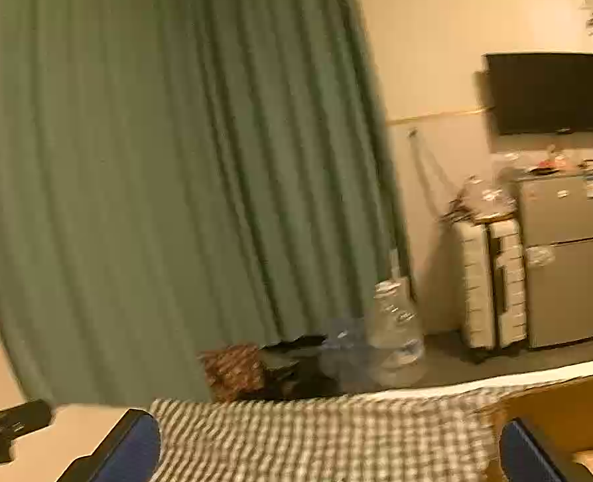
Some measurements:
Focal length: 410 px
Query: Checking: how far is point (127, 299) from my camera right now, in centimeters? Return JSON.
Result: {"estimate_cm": 133.1}
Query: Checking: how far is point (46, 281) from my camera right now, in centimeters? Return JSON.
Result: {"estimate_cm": 100.8}
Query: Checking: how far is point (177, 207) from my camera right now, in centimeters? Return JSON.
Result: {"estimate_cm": 180.4}
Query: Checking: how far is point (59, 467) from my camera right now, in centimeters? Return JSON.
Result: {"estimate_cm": 57.3}
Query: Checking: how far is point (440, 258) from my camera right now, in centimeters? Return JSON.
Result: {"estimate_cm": 205.2}
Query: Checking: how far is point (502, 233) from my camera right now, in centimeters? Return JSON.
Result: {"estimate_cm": 156.7}
